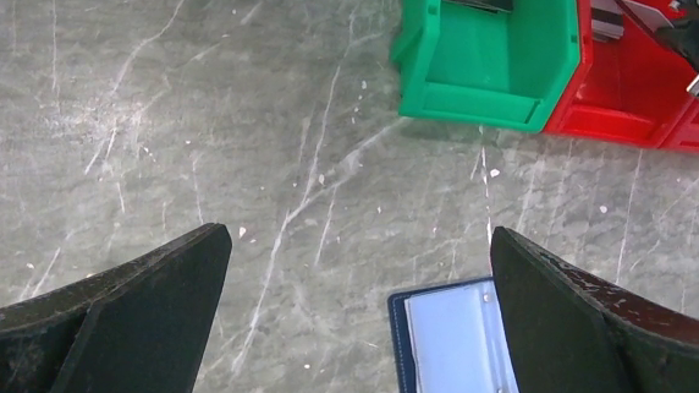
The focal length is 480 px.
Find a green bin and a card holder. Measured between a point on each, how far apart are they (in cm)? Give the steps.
Green bin: at (474, 65), depth ≈ 40.6 cm
Card holder: at (456, 376), depth ≈ 35.0 cm
Difference in the image plane ≈ 24.2 cm
Depth difference = 40.6 − 35.0 = 5.6 cm
Straight-line distance = √(difference in the image plane² + depth difference²) = √(24.2² + 5.6²) = 24.8 cm
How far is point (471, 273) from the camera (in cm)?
37.5
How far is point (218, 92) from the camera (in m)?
0.341
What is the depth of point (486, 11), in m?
0.419
